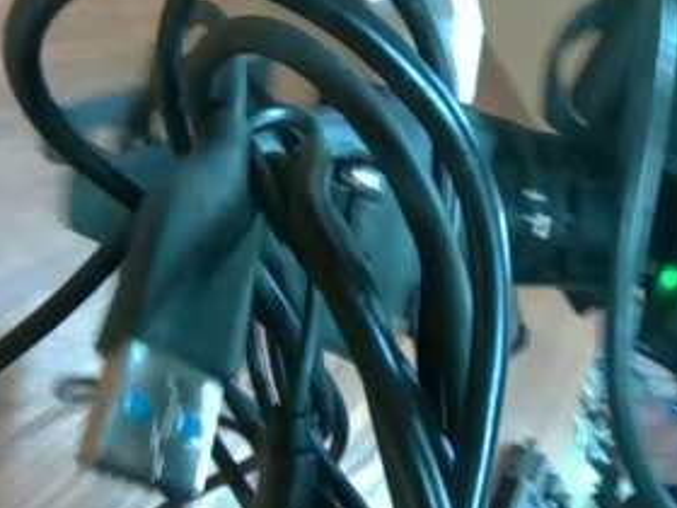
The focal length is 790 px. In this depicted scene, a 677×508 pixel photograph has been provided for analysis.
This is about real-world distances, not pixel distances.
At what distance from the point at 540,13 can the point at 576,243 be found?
0.615 m

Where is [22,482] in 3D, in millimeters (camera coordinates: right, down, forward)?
(-112, 83, 297)

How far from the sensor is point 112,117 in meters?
0.270

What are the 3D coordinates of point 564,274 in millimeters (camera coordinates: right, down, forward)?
(79, 7, 266)

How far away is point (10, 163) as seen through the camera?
1.144 feet

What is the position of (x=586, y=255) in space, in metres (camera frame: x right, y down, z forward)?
(0.085, 0.000, 0.261)

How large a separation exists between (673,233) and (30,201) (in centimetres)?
25.8

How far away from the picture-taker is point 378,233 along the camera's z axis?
0.611ft

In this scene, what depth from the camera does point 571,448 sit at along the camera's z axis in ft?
2.007

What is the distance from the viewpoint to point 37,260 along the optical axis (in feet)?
1.115

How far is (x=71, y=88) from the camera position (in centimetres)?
38.9

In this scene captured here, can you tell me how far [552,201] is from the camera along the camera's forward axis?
0.250m

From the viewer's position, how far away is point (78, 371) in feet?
1.086

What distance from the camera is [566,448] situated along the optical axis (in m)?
0.605

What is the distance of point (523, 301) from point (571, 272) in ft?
1.296

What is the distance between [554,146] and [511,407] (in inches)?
13.66
